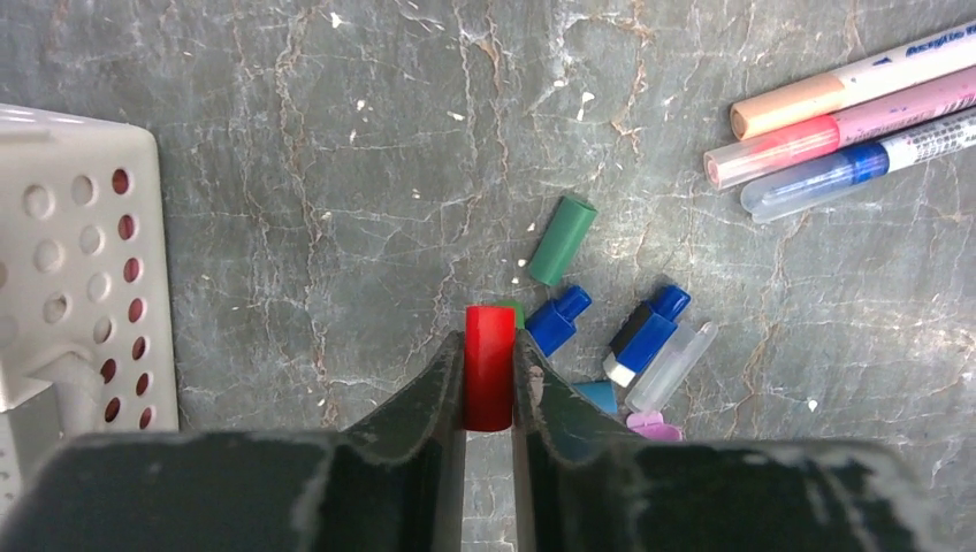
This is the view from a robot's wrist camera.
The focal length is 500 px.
closer to TCP (the white basket at pixel (86, 338)/the green cap at pixel (574, 217)): the green cap
